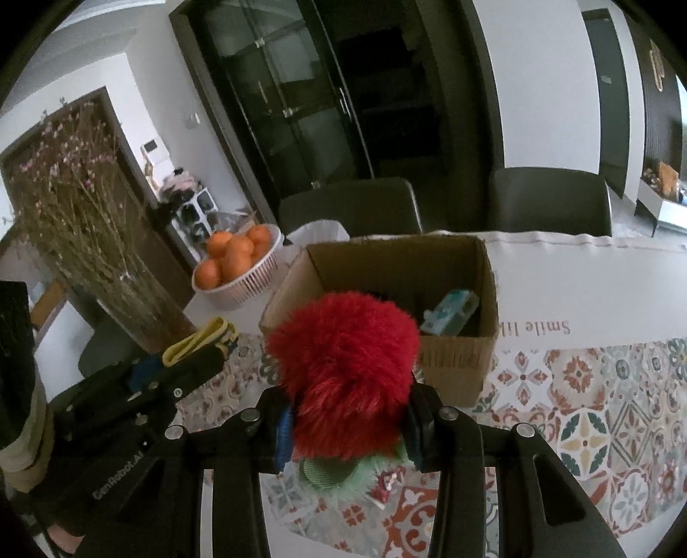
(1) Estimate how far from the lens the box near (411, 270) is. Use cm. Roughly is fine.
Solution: 34 cm
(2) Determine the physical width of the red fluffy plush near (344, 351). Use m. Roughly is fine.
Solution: 0.05 m
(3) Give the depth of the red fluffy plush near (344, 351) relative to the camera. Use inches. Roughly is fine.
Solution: 4 in
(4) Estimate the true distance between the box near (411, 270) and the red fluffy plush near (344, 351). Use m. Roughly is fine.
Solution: 0.26 m
